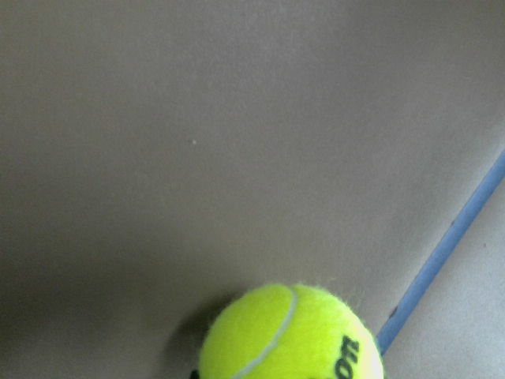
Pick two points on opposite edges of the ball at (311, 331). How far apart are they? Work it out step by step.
True size ≈ 6.1 cm
Edge pixels: (209, 331), (368, 331)
Size in the image = 368 - 209 = 159 px
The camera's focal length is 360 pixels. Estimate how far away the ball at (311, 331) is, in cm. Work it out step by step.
Depth = focal length · true size / size in the image = 360 · 6.1 / 159 = 13.8 cm
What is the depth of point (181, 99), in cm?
14.7
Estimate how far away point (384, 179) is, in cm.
17.6
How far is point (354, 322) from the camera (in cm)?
13.9
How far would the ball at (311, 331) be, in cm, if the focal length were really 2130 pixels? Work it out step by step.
Depth = focal length · true size / size in the image = 2130 · 6.1 / 159 = 81.7 cm
